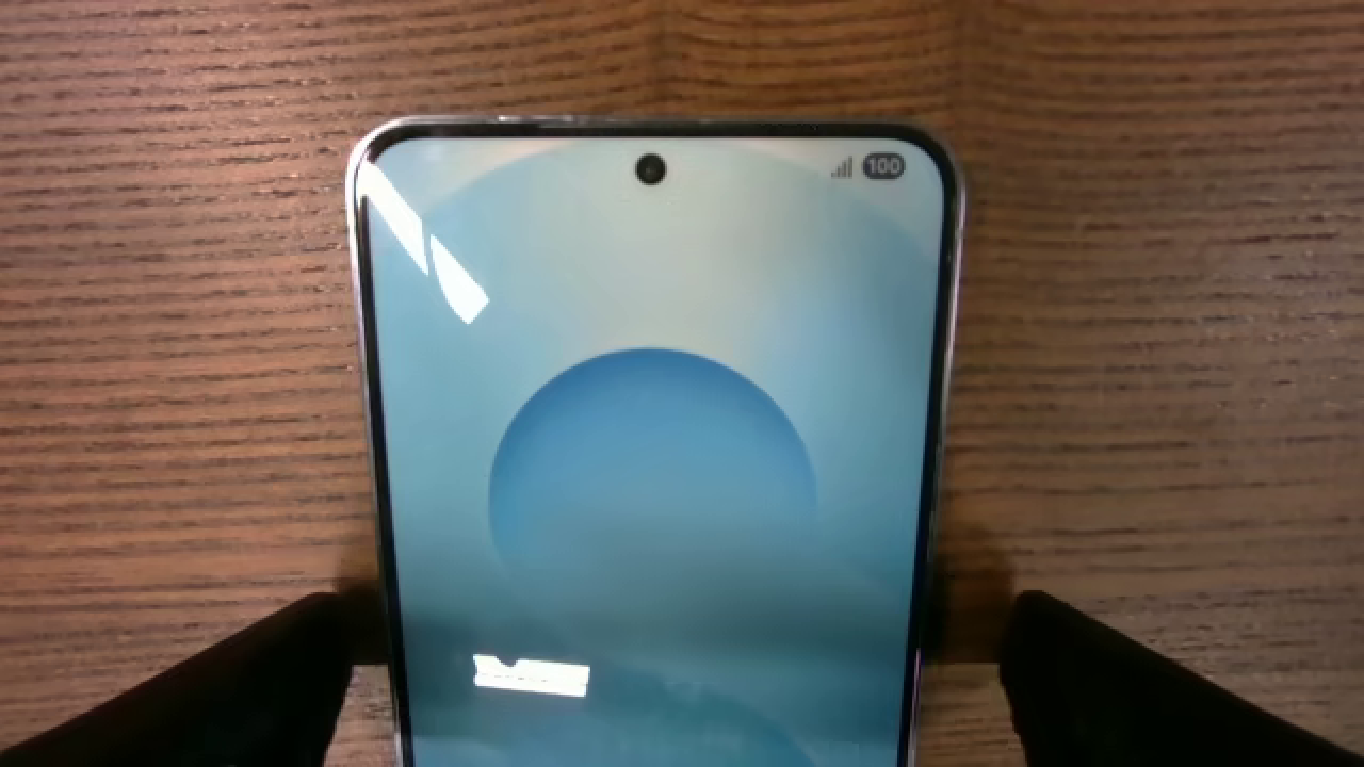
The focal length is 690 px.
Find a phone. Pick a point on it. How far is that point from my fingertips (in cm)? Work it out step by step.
Where the fingertips would meet: pixel (676, 629), depth ≈ 9.5 cm
Phone: pixel (655, 290), depth ≈ 8.5 cm
Forward = object depth − fingertip depth = 8.5 − 9.5 = -1.0 cm
Right of the fingertips ≈ -0.2 cm
Down from the fingertips ≈ -4.5 cm
Distance = √(forward² + right² + down²) = √((-1.0)² + (-0.2)² + (-4.5)²) = 4.6 cm
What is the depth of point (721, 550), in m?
0.091
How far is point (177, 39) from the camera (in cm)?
8.4
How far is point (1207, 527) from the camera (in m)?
0.096
